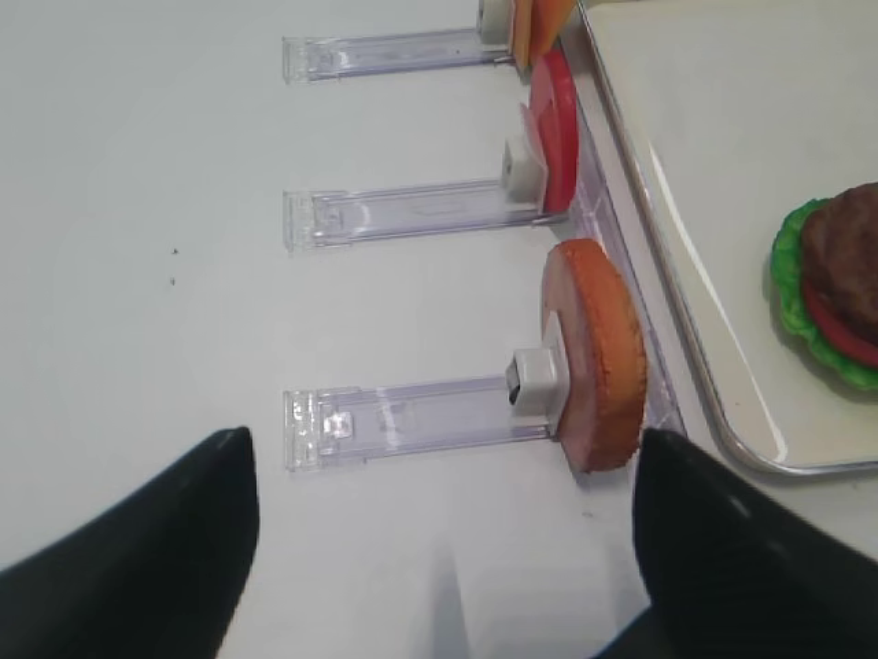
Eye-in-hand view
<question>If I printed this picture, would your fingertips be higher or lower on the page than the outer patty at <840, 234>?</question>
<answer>Lower</answer>
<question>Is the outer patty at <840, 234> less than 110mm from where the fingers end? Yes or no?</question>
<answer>No</answer>
